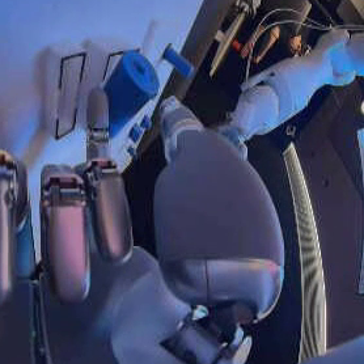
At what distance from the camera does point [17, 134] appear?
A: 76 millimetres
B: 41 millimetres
A
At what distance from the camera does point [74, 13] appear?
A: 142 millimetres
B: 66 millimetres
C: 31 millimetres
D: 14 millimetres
B
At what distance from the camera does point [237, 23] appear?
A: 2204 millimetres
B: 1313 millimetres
B
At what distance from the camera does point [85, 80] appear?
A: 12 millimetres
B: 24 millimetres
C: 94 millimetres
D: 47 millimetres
C
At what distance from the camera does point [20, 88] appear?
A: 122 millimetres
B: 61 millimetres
B
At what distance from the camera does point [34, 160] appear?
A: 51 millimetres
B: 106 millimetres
B
